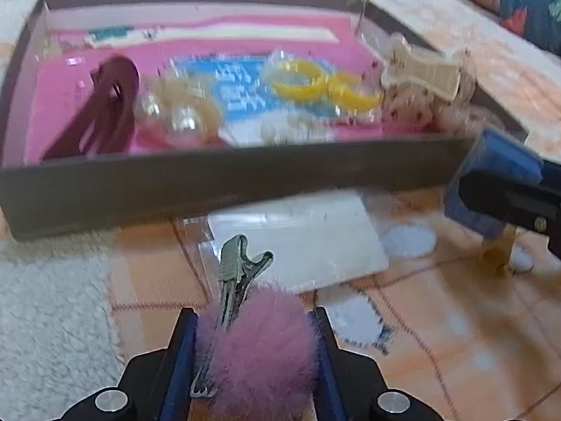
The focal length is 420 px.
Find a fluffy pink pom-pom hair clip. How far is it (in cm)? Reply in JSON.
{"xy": [256, 339], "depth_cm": 10.1}
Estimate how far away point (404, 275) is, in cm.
17.7
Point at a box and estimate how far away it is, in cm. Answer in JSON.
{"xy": [96, 190], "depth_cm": 15.5}
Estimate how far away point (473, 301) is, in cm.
17.1
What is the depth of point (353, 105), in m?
0.251
